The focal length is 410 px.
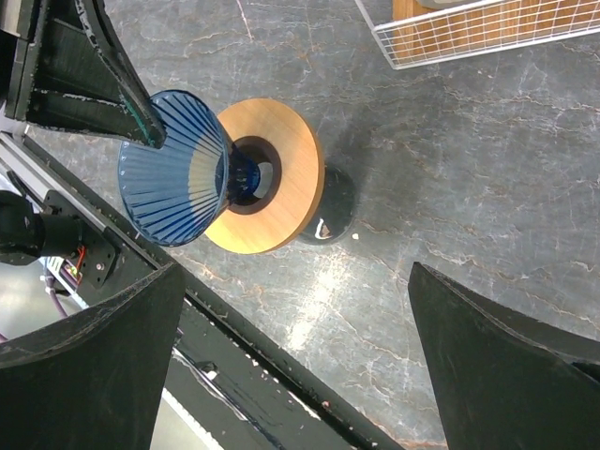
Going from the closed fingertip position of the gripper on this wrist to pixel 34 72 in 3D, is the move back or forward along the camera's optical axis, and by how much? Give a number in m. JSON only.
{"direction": "forward", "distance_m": 0.055}

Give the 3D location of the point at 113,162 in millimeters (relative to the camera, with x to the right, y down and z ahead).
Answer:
(-277, -93, 600)

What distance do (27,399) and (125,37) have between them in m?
0.663

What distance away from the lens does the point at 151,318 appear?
0.117m

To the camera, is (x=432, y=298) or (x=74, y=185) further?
(x=74, y=185)

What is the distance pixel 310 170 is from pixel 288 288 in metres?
0.198

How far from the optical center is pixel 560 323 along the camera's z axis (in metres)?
0.331

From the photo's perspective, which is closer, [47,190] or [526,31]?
[526,31]

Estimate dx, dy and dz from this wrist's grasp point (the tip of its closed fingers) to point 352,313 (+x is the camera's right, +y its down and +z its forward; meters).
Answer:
(0.055, 0.073, 0.265)

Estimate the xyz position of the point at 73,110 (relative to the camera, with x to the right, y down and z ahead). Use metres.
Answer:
(-0.131, -0.067, 0.233)

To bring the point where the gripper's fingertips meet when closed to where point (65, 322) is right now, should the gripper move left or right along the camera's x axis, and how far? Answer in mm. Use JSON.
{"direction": "left", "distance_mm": 53}

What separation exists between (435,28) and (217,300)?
0.380m

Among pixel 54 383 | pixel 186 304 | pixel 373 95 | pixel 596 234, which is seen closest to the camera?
pixel 54 383

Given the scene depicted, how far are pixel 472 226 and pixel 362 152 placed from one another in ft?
0.431

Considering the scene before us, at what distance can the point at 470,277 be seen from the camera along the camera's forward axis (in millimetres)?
365

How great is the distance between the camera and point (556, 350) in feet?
0.234

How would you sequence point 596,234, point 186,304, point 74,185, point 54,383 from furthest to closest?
point 74,185, point 186,304, point 596,234, point 54,383

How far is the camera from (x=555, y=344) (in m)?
0.075

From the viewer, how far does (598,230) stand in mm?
323

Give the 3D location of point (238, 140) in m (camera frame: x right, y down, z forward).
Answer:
(-0.048, -0.067, 0.318)

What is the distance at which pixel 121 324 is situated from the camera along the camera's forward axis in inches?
3.86

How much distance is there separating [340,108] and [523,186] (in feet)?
0.644

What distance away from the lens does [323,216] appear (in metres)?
0.436

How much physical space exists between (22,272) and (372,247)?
2.037 feet

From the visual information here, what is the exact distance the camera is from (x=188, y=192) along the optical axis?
287mm

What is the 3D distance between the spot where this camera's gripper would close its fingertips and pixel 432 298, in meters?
0.049

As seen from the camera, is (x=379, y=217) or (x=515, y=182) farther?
(x=379, y=217)
